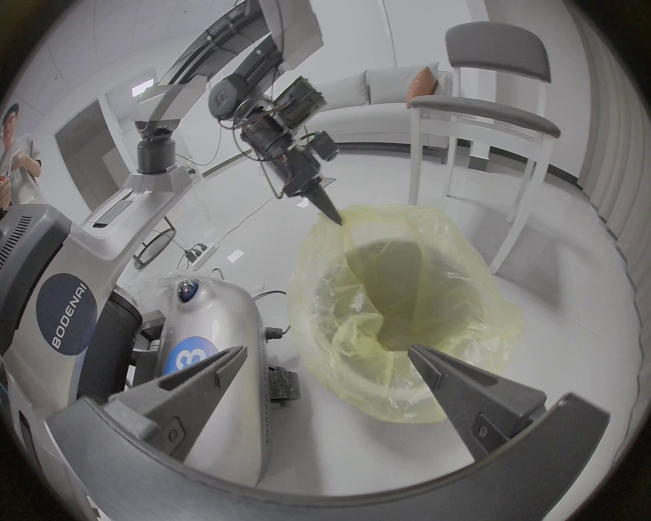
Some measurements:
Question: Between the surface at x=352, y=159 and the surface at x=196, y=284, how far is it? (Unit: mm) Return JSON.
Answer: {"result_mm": 1510}

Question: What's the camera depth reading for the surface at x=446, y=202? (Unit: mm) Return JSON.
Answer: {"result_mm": 714}

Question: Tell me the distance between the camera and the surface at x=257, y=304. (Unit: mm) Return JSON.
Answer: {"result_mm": 544}

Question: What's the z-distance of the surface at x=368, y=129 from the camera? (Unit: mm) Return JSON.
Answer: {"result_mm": 1195}

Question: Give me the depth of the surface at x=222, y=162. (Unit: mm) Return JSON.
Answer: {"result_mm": 2973}

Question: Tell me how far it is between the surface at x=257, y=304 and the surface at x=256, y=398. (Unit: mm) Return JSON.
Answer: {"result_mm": 393}

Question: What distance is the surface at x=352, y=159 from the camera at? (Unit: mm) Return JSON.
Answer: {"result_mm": 1377}

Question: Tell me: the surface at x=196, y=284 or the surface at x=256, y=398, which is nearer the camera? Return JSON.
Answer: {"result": "surface at x=256, y=398"}

